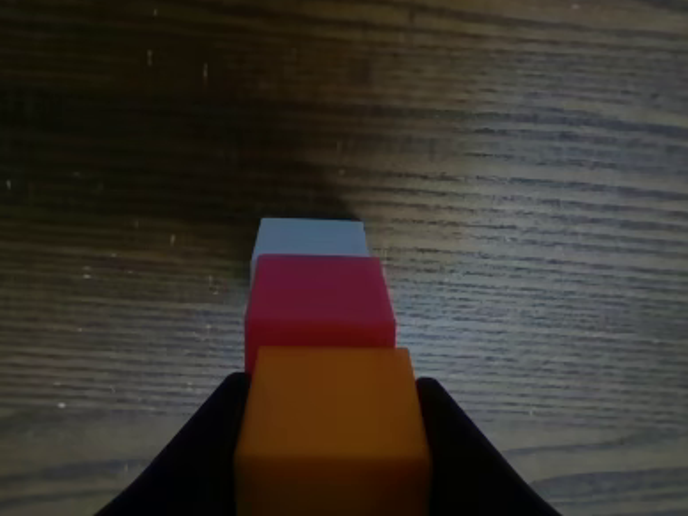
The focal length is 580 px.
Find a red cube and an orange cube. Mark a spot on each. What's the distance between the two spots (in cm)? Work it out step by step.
Red cube: at (320, 295), depth ≈ 10.5 cm
Orange cube: at (330, 453), depth ≈ 7.6 cm
Gap across the image ≈ 1.6 cm
Depth gap = 10.5 − 7.6 = 2.9 cm
Total distance = √(gap across the image² + depth gap²) = √(1.6² + 2.9²) = 3.3 cm
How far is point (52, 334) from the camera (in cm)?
15.3
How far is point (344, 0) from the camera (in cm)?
13.1
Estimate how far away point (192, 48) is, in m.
0.13
